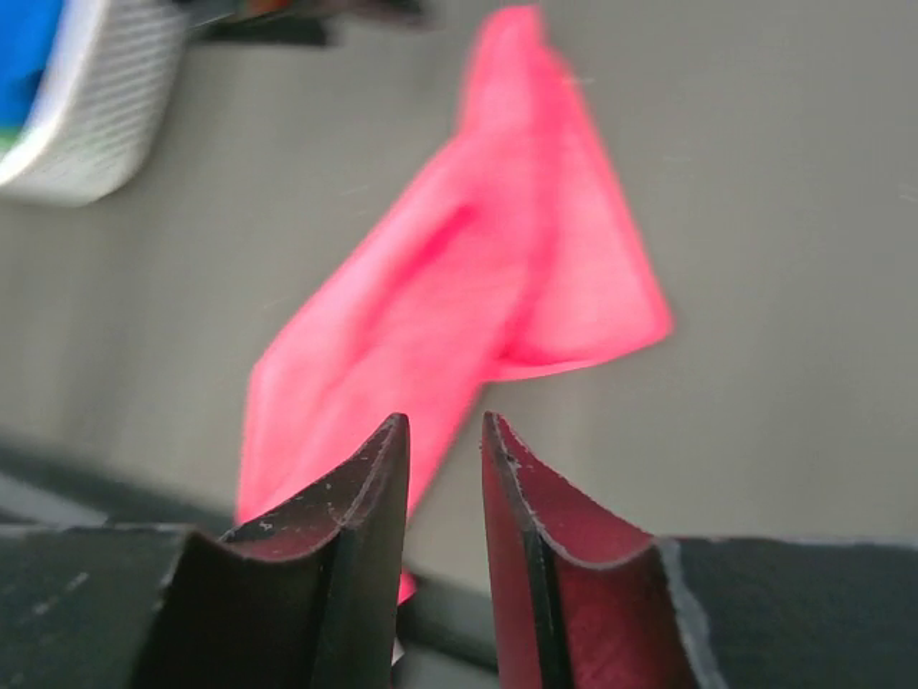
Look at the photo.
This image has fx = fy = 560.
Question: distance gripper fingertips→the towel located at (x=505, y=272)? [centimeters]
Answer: around 19.2 centimetres

